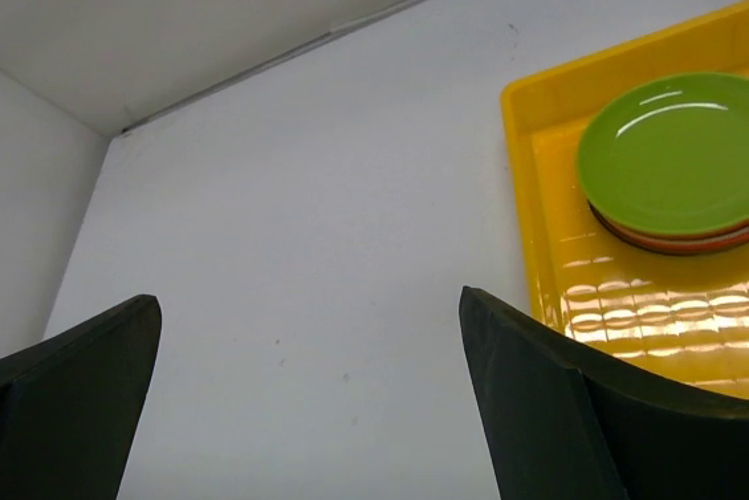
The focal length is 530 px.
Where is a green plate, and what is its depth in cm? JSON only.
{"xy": [668, 154], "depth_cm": 41.6}
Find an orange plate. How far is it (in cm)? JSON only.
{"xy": [683, 240], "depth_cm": 39.3}
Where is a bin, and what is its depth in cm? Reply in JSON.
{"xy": [643, 312], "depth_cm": 42.2}
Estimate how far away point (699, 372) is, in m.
0.38
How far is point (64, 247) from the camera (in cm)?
102.4
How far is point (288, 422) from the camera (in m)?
0.56
